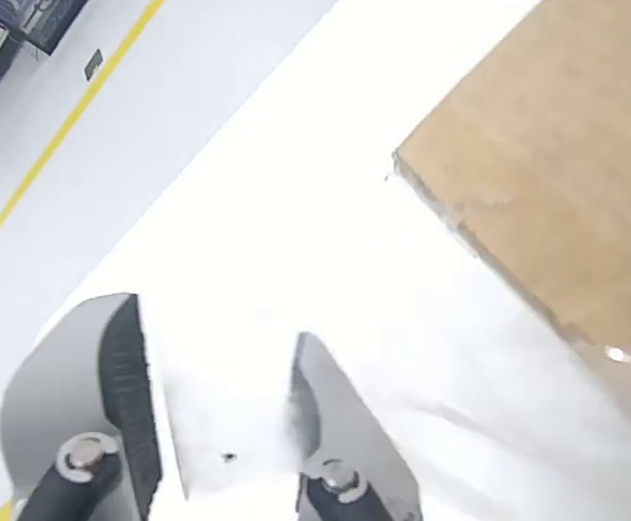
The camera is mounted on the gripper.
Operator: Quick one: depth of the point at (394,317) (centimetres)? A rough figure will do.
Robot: 35 centimetres
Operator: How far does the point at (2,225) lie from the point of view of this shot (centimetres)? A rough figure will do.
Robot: 233 centimetres
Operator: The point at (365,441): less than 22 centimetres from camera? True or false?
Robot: True
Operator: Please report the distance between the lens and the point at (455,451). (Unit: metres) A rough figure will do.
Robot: 0.30 metres
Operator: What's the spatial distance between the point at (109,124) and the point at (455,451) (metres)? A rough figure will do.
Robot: 2.01 metres
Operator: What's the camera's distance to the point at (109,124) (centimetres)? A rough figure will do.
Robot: 201 centimetres
